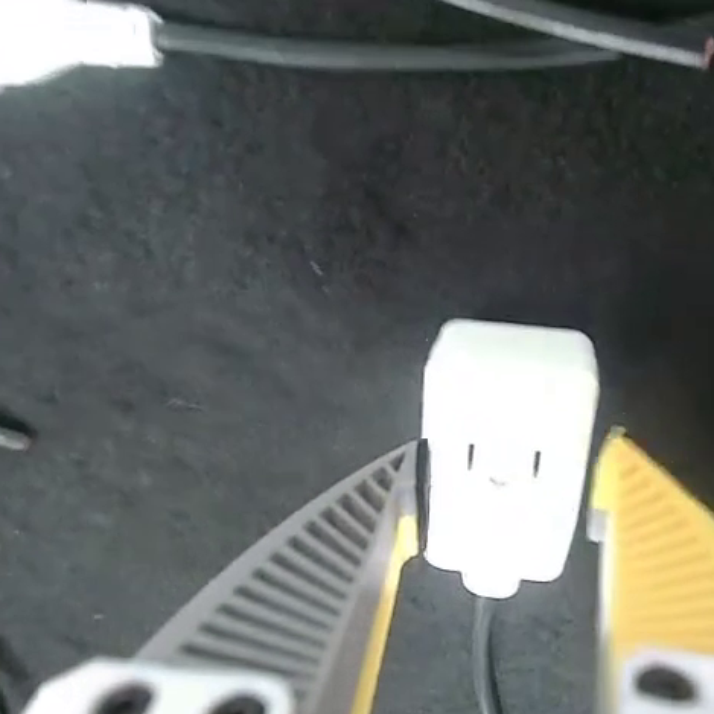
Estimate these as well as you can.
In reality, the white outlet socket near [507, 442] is 1 inch wide.
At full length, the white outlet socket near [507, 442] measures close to 2 inches.
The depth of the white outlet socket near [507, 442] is 5 inches.
